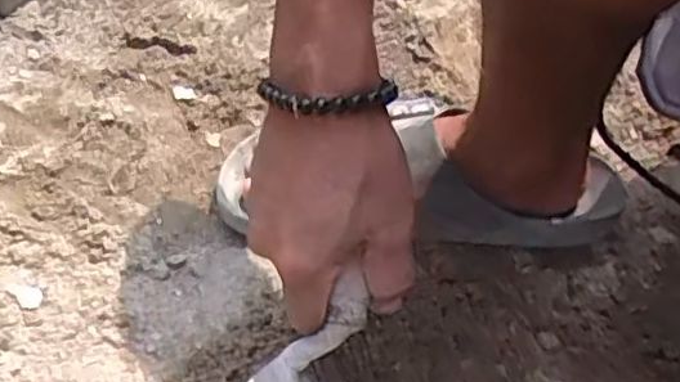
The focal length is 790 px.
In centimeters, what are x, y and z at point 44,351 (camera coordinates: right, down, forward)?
(-17.2, 9.4, 44.9)

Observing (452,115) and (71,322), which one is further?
(452,115)

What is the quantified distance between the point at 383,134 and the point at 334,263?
62mm

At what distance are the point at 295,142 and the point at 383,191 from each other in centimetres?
4.4

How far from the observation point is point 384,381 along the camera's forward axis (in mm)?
479

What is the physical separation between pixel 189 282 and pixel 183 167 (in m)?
0.10

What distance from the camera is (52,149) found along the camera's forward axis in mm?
538

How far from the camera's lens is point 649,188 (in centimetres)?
59.4

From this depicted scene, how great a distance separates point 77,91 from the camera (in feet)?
1.85

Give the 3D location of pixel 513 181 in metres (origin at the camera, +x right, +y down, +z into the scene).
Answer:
(0.104, -0.007, 0.503)

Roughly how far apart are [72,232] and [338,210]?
0.755 ft

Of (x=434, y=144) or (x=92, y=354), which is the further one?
(x=434, y=144)

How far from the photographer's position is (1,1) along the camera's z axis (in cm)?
57.7

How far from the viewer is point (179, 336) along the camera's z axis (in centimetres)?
47.5

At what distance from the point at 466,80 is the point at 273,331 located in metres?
0.28

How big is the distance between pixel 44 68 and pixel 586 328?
0.41 meters

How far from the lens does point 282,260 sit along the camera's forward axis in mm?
367

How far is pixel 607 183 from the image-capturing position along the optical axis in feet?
1.85

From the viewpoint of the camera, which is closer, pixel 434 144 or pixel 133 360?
pixel 133 360

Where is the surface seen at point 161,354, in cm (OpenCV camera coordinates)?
(-10.7, 9.6, 46.7)

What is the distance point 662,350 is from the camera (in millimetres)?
516
